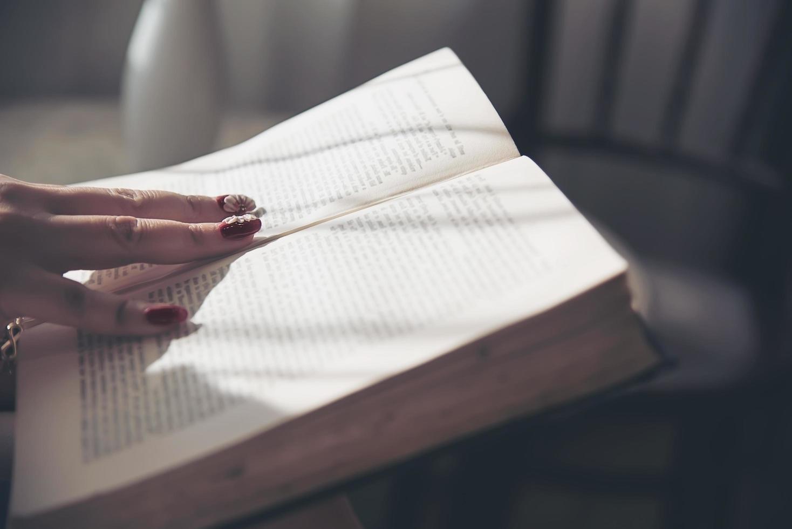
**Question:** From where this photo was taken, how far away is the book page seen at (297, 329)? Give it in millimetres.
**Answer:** 300 mm

